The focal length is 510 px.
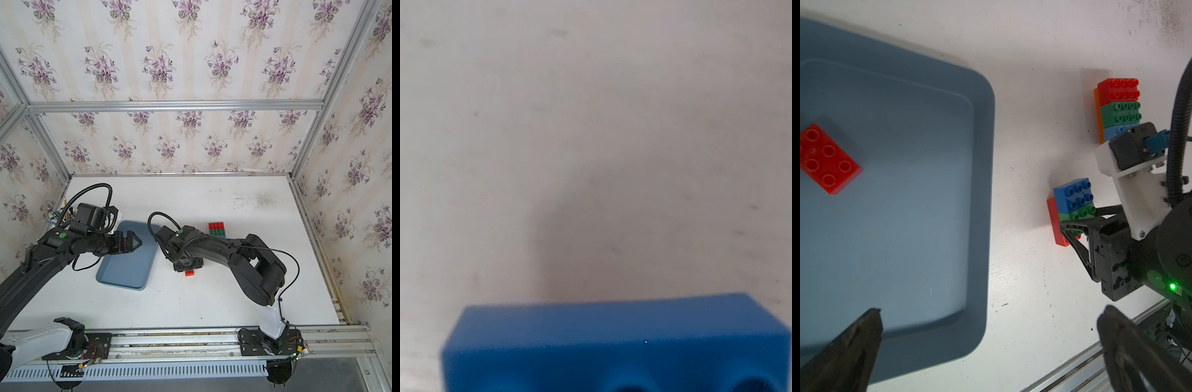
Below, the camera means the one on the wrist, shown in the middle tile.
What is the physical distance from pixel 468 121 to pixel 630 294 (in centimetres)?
3.8

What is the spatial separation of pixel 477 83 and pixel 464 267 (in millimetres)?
27

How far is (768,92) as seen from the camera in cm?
9.0

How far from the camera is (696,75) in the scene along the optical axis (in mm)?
88

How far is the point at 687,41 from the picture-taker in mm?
87

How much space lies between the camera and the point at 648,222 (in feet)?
0.30

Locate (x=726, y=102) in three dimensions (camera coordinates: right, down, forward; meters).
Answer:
(0.022, -0.014, 0.089)

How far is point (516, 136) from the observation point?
0.09 metres

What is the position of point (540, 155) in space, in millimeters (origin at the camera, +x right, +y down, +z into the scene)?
(-9, -5, 87)

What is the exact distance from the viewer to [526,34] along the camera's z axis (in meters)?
0.08

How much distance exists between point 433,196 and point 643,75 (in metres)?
0.04

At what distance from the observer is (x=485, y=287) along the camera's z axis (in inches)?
3.47

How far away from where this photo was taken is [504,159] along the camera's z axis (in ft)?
0.28

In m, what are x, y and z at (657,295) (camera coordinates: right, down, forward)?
(0.011, 0.017, 0.092)

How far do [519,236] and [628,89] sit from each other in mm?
29

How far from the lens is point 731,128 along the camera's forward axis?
9.0 cm
